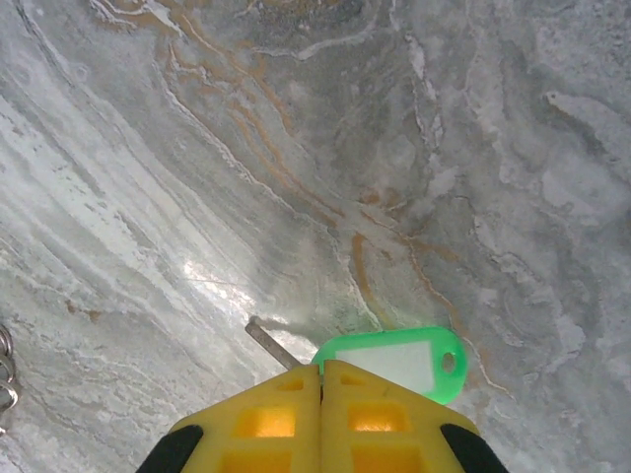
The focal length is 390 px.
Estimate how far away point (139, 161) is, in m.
0.108
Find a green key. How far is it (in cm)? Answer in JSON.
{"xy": [398, 357], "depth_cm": 11.2}
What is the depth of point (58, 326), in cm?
12.4
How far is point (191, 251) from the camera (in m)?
0.114
